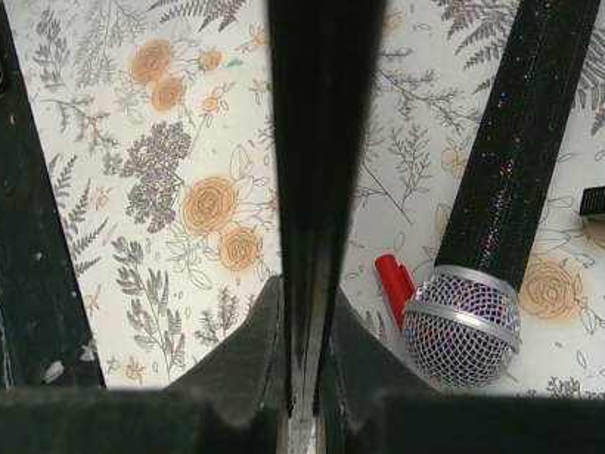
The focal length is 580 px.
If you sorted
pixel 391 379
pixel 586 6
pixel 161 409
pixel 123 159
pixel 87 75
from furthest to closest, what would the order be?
pixel 87 75 → pixel 123 159 → pixel 586 6 → pixel 391 379 → pixel 161 409

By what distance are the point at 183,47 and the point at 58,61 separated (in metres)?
0.136

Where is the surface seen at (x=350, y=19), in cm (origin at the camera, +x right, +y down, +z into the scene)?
(0.4, -1.6, 4.4)

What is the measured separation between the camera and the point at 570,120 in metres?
0.290

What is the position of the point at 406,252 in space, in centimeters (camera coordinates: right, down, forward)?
(5.4, 1.3, 30.3)

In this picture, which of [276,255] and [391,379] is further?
[276,255]

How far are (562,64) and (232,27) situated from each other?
24.1cm

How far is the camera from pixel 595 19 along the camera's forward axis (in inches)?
11.18

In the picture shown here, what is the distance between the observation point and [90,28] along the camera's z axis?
1.624ft

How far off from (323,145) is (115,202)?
1.242ft

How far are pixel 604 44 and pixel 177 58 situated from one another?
28.8 cm

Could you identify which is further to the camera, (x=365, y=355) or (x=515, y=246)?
(x=515, y=246)

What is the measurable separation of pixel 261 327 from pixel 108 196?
334mm

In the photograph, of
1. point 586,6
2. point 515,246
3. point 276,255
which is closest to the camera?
point 515,246

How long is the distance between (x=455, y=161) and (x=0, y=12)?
493 mm

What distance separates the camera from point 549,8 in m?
0.276

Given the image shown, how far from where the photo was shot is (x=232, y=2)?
430 mm

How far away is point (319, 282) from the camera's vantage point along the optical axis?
0.234 ft

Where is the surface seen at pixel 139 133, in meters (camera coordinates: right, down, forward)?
(-0.119, -0.068, 0.422)

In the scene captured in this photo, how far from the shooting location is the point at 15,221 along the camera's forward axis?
446 mm

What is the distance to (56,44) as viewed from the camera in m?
0.508

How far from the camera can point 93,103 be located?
1.496ft

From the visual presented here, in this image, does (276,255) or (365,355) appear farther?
(276,255)
